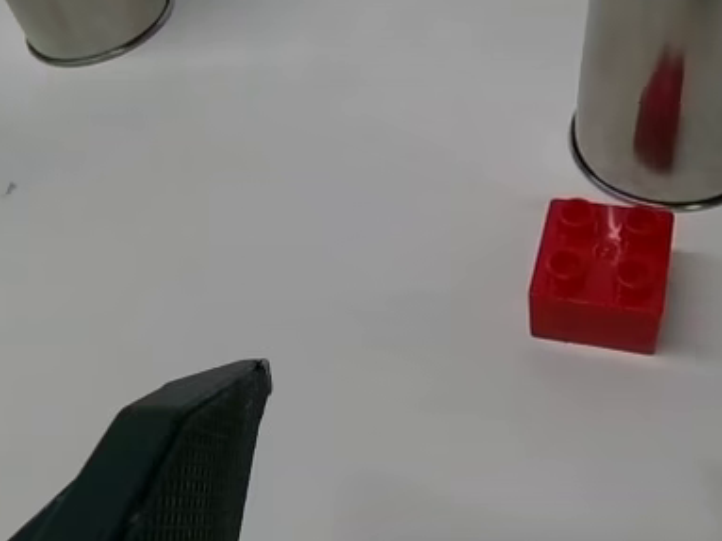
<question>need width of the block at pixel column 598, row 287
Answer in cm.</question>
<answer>3 cm.</answer>
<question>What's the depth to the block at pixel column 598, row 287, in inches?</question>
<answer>7 in.</answer>
